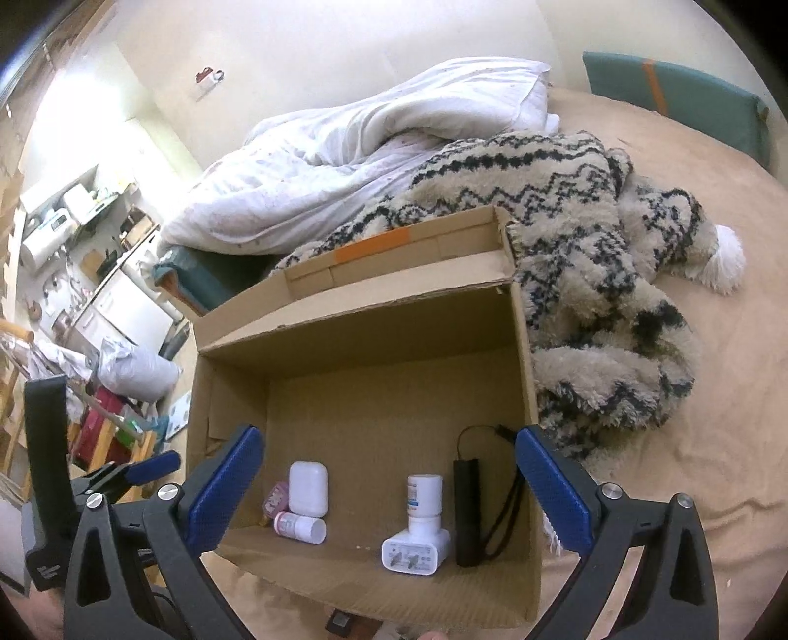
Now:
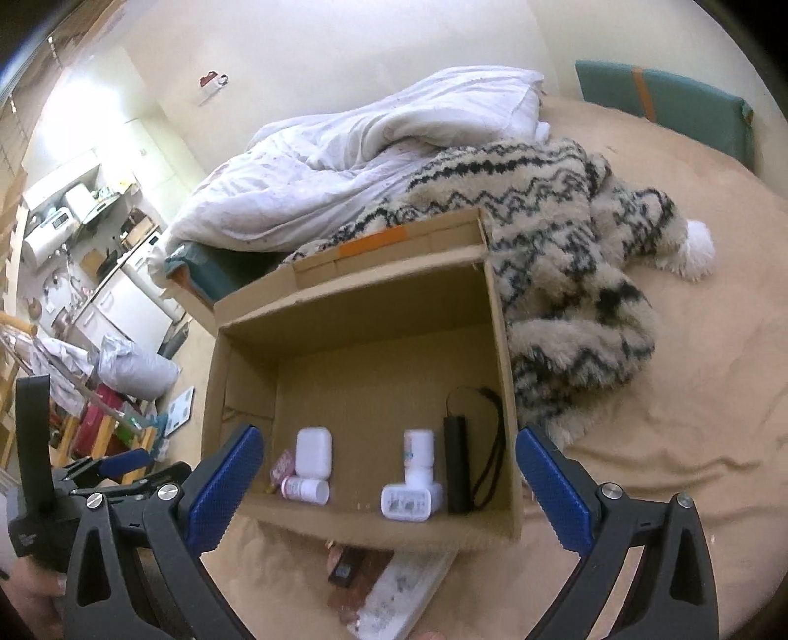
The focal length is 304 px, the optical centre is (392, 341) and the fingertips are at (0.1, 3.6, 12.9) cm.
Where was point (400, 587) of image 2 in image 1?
[402, 637]
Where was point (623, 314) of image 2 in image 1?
[663, 342]
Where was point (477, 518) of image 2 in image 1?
[488, 574]
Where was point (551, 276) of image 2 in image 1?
[582, 293]
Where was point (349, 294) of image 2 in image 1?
[344, 317]
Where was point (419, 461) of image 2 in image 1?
[424, 510]
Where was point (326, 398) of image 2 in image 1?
[321, 428]
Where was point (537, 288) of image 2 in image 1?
[564, 307]
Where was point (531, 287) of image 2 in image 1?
[558, 305]
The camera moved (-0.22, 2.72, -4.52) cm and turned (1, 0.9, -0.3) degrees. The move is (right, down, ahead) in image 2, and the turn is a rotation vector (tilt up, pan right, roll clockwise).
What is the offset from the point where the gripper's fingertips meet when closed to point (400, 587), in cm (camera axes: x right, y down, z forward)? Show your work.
Match in image 1: (402, 637)
Lens distortion: too large to triangulate
Estimated depth ≈ 18.4 cm
Right of the camera ≈ 0.7 cm
Down from the camera ≈ 19.6 cm
Offset = (right, down, depth) - fingertips = (0.7, 19.6, 18.4) - (0.1, 3.6, 12.9) = (0.6, 16.0, 5.5) cm
Between the fingers? no
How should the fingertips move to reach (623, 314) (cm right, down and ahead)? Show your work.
Match in image 1: (663, 342)
Lens distortion: too large to triangulate
Estimated depth ≈ 19.9 cm
Right of the camera ≈ 19.3 cm
Down from the camera ≈ -2.3 cm
Offset = (right, down, depth) - fingertips = (19.3, -2.3, 19.9) - (0.1, 3.6, 12.9) = (19.2, -5.9, 7.0) cm
Between the fingers? no
